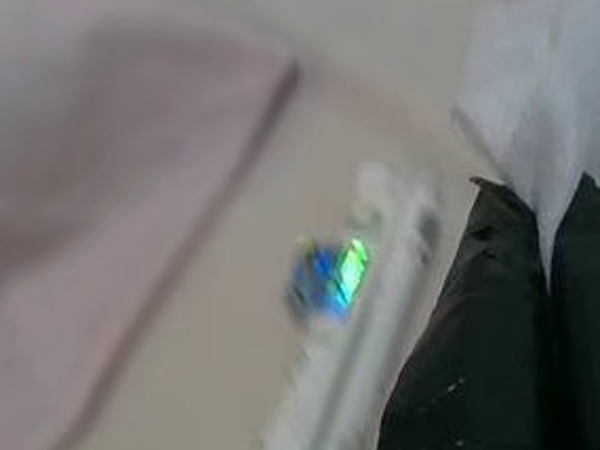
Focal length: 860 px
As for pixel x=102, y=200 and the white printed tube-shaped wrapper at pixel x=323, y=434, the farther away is pixel x=102, y=200.
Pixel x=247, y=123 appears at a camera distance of 316 mm.
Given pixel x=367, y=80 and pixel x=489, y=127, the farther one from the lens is pixel x=367, y=80.
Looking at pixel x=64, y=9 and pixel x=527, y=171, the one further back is pixel x=64, y=9.
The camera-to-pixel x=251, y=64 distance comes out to 314 mm.
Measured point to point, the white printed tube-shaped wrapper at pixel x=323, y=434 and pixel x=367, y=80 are 136 mm apart.
